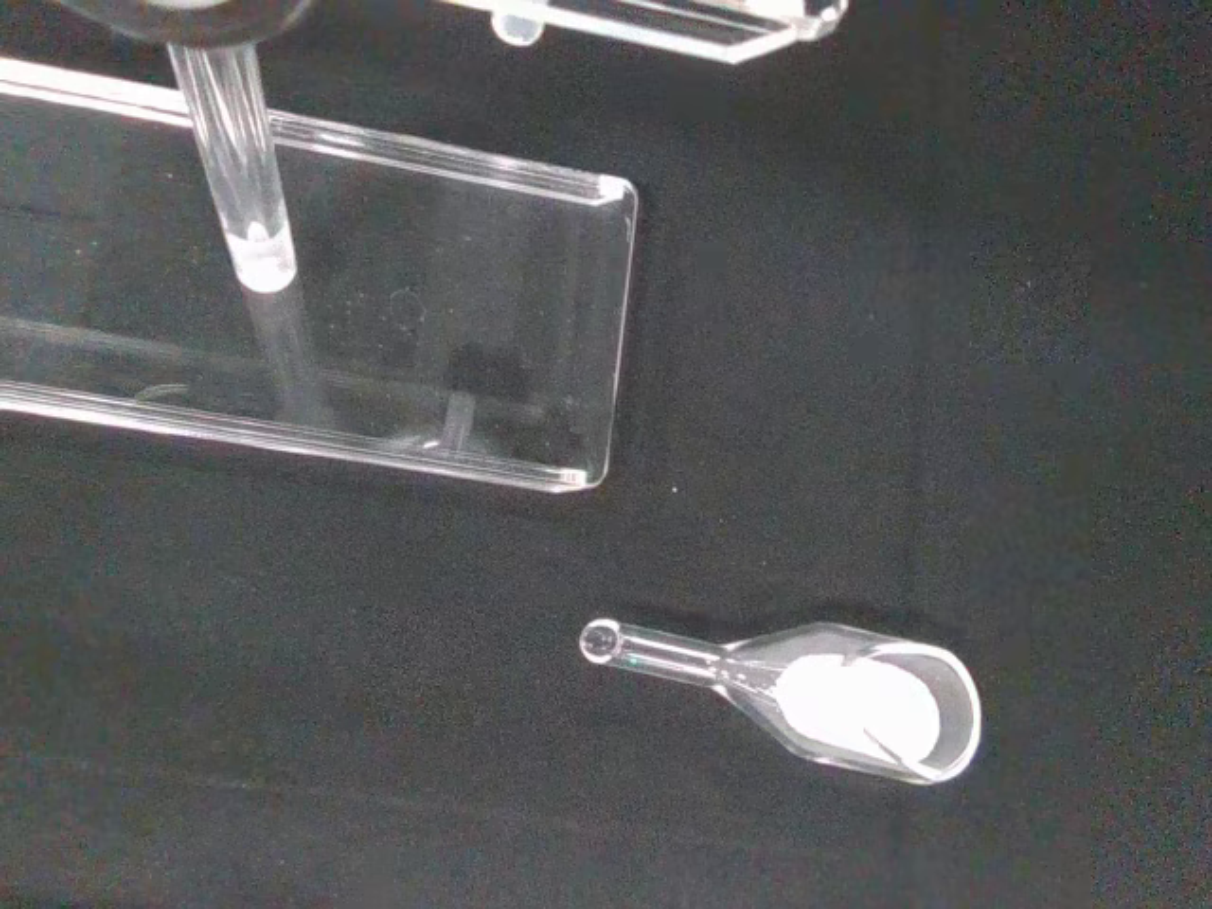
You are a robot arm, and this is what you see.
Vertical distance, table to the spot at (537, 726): 0.0cm
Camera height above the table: 30.4cm
